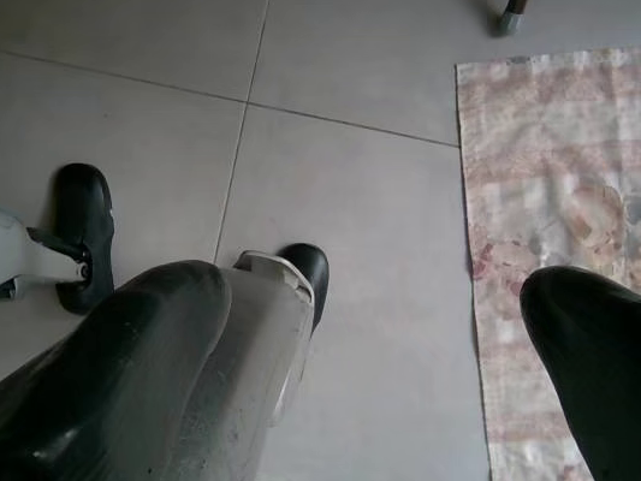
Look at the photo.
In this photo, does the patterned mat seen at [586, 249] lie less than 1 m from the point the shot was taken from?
Yes
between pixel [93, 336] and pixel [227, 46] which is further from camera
Checking pixel [93, 336] against pixel [227, 46], the farther from the camera turns out to be pixel [227, 46].
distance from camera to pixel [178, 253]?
In this image, the depth of pixel [178, 253] is roughly 0.653 m.
